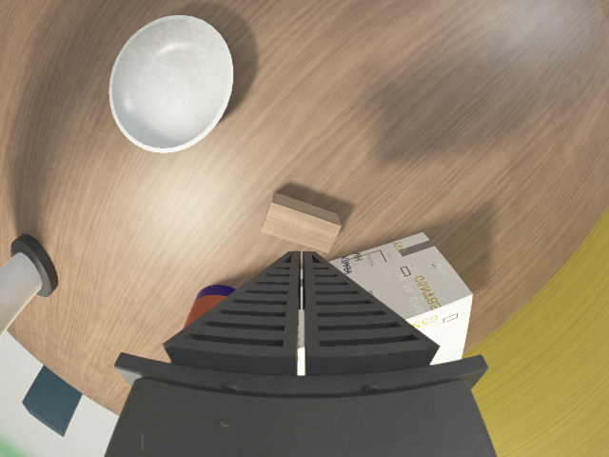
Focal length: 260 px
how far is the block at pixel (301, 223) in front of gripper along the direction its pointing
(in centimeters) around 6.6 centimetres
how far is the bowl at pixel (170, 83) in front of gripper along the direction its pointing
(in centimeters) around 8.2 centimetres
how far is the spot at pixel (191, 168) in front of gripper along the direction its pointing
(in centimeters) around 8.6 centimetres
